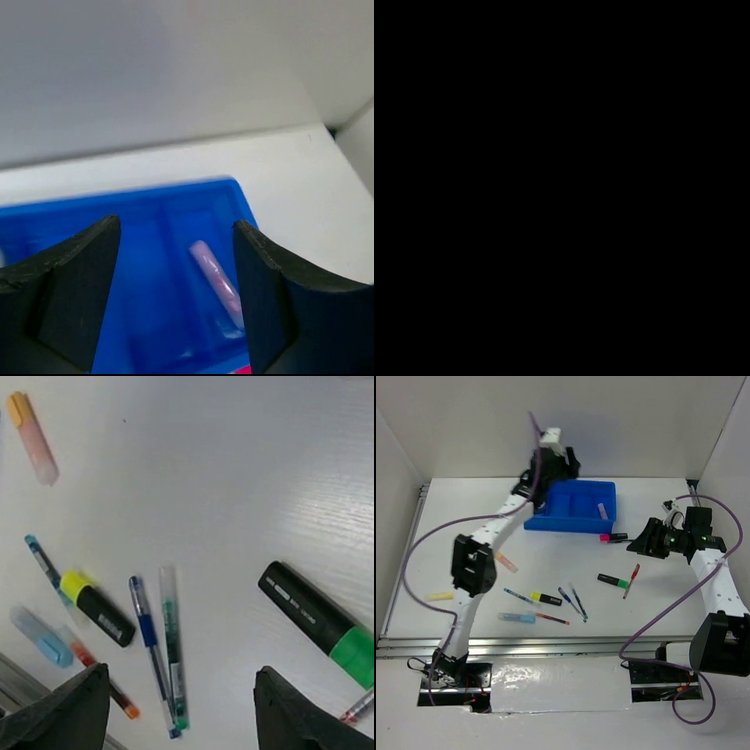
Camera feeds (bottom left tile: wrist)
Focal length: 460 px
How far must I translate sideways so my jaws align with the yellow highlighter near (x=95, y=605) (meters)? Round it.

0.10 m to the left

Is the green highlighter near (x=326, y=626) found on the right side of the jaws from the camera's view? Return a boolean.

True

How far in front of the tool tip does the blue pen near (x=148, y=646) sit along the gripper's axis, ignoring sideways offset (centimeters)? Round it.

16 cm

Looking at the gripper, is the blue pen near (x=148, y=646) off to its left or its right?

Left

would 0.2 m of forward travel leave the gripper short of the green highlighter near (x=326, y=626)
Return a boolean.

False

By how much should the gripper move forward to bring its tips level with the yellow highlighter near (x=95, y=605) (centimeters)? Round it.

21 cm

